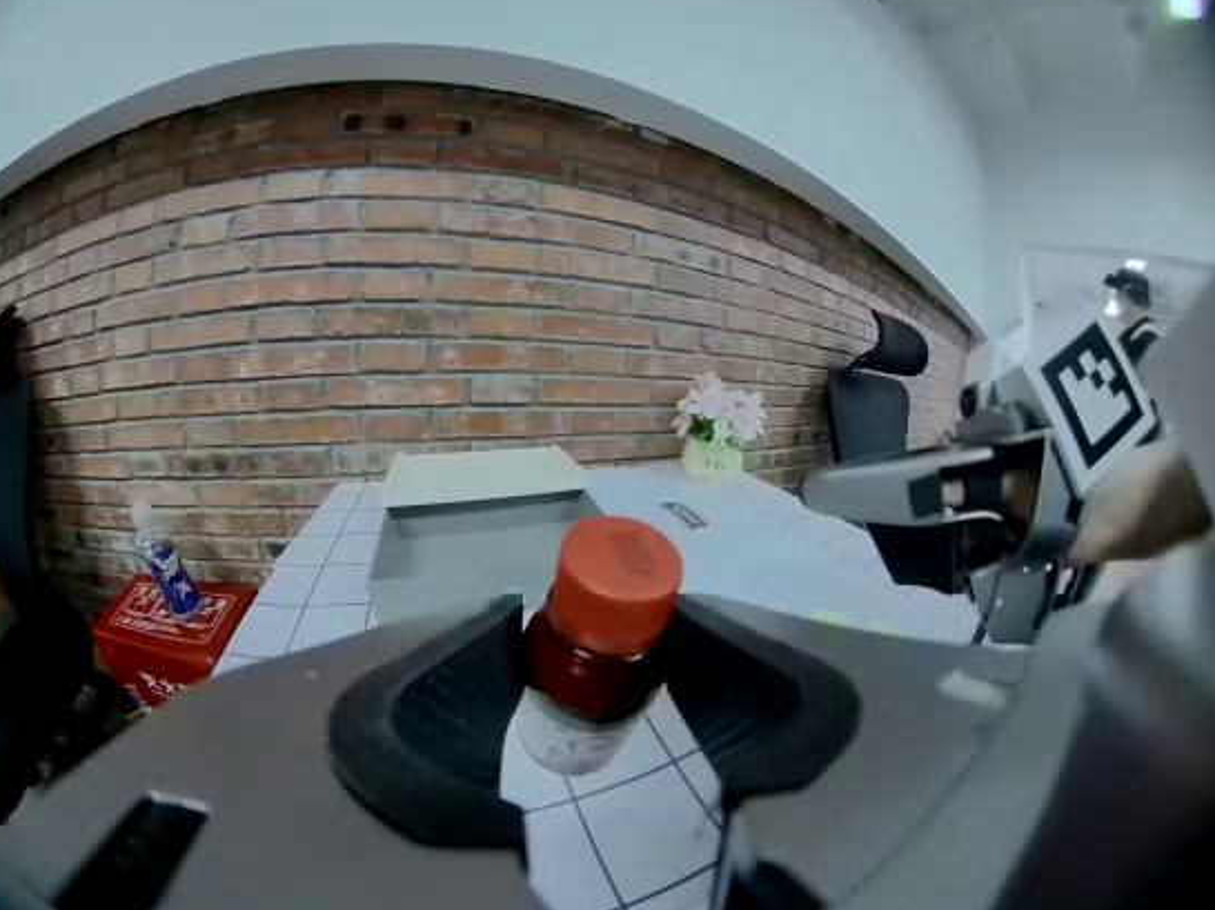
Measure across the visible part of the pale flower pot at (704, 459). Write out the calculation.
Real size ~ 12.7 cm
Edges: (681, 455), (742, 465)
Size in pixels = sqrt((742 - 681)**2 + (465 - 455)**2) = 62 px
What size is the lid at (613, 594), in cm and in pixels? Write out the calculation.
Real size ~ 3.4 cm
Edges: (599, 653), (631, 521)
Size in pixels = sqrt((631 - 599)**2 + (653 - 521)**2) = 136 px
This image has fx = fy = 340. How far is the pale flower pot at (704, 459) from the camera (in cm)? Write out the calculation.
Distance = focal length * real size / size in pixels = 340 * 12.7 / 62 = 69.6 cm
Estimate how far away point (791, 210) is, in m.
0.704
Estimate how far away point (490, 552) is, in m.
0.387
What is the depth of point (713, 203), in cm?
63.3
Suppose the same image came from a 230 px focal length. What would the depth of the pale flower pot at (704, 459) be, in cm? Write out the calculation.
Distance = focal length * real size / size in pixels = 230 * 12.7 / 62 = 47.1 cm
